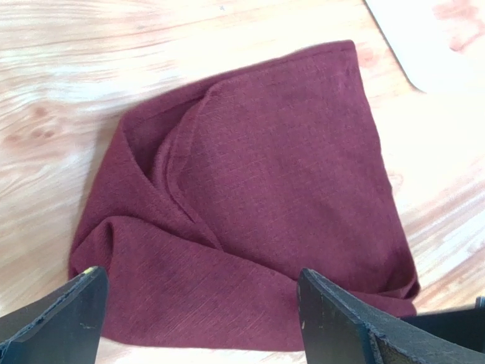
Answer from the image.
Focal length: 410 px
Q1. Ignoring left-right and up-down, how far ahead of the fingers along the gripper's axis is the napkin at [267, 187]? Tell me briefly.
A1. Roughly 10.7 cm.

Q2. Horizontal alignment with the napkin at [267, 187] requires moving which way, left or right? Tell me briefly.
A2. The napkin at [267, 187]? right.

